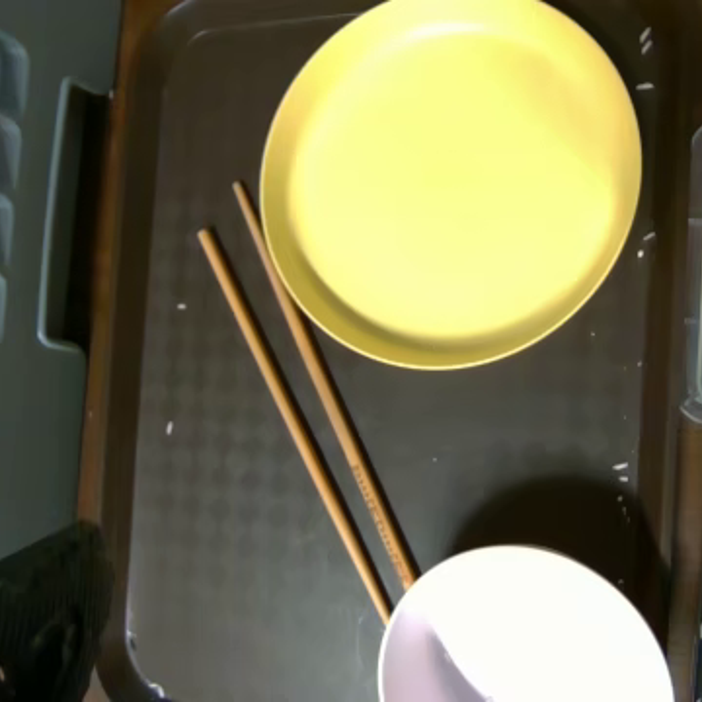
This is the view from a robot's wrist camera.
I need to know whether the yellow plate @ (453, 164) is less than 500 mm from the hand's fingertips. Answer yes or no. yes
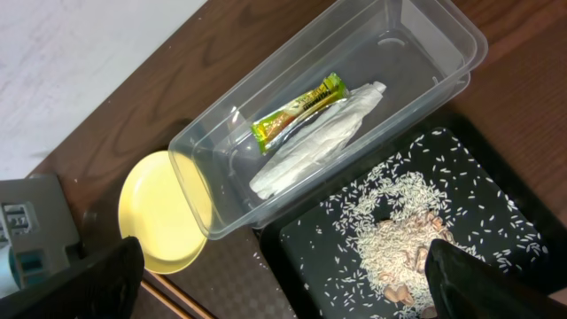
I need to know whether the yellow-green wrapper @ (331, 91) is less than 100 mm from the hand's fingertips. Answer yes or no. no
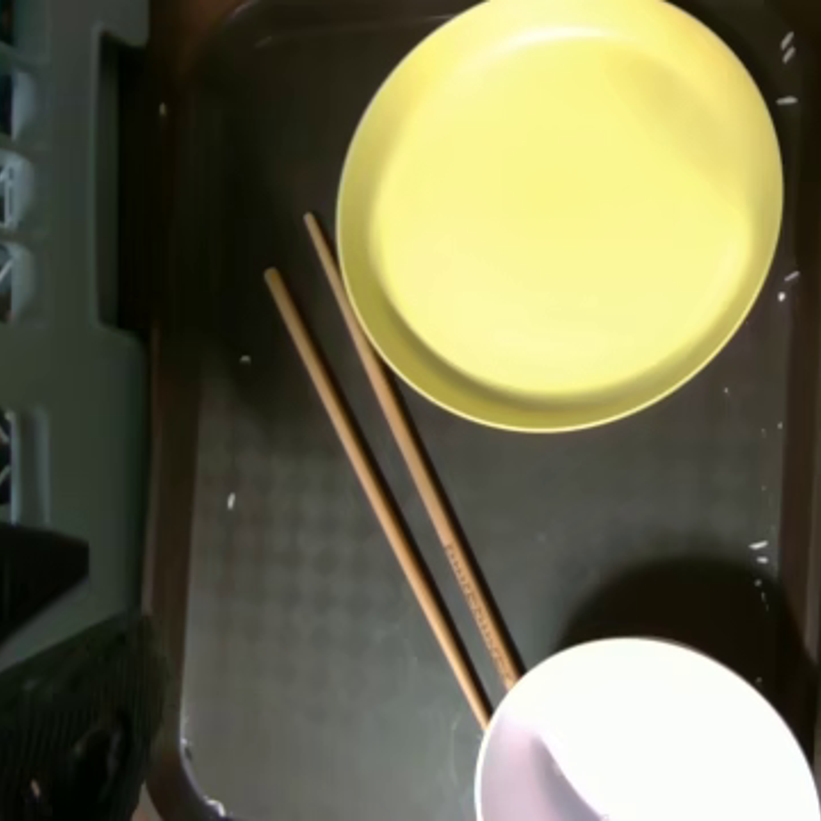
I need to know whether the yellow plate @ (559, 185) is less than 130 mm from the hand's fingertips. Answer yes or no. no
